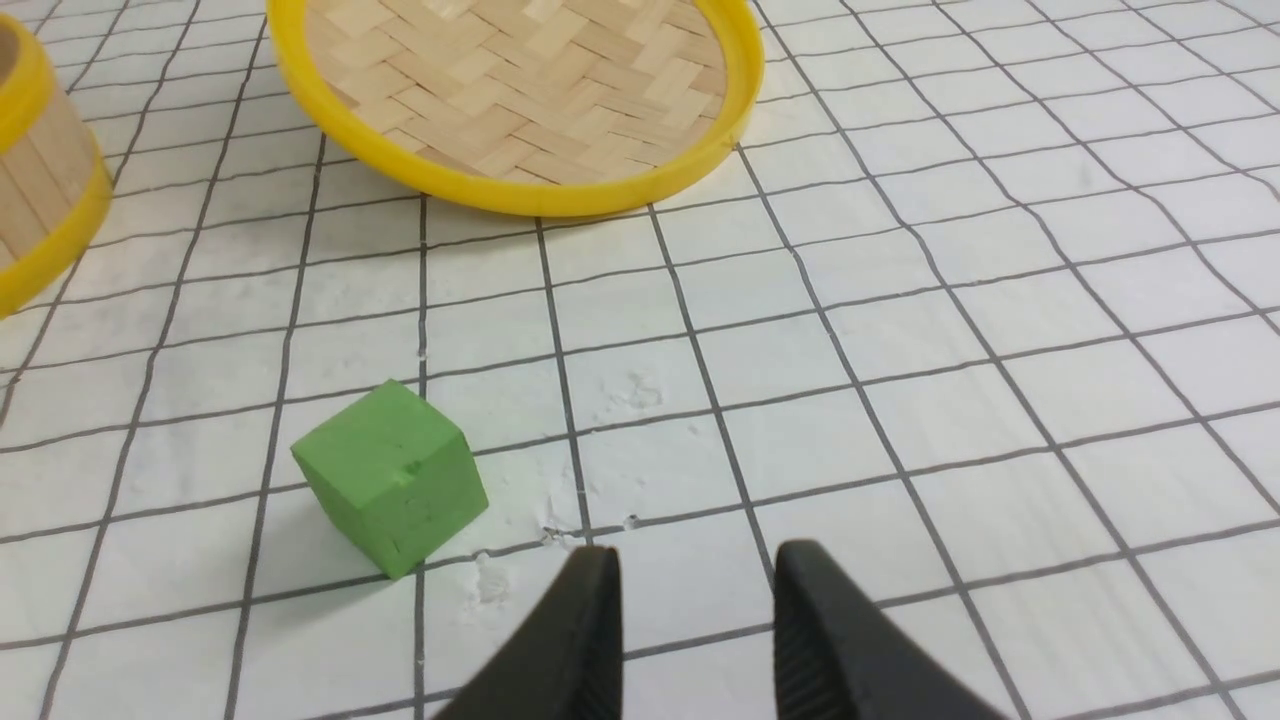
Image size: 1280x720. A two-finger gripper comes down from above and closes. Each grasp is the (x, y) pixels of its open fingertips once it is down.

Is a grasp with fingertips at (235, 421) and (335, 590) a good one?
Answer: No

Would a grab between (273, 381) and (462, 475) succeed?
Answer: No

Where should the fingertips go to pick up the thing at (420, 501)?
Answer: [[285, 573], [488, 421]]

